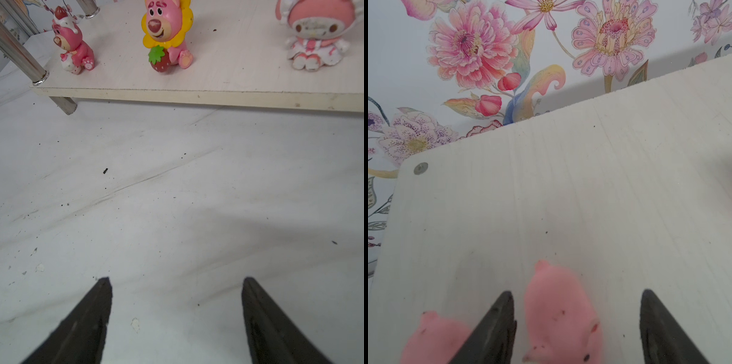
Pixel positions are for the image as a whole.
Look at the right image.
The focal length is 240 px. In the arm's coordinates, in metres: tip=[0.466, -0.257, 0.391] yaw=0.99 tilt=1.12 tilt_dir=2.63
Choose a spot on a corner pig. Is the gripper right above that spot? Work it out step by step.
Corner pig: at (433, 352)
Going straight down, the gripper lands at: (579, 310)
Error right in the image ≈ -0.064 m
Error up in the image ≈ -0.013 m
Image right, in the arm's axes = (cos(yaw), sin(yaw)) = (cos(0.99), sin(0.99)) = (0.549, 0.836)
Image up, in the arm's axes = (-sin(yaw), cos(yaw)) = (-0.836, 0.549)
Move = error right × image right + error up × image up = -0.064 × (0.549, 0.836) + (-0.013) × (-0.836, 0.549) = (-0.024, -0.061) m
New position = tip + move = (0.466, -0.257) + (-0.024, -0.061) = (0.442, -0.318) m
Distance to move = √((-0.024)² + (-0.061)²) = 0.066 m
Lined up (within 0.02 m)? 0.066 ≥ 0.02, so no
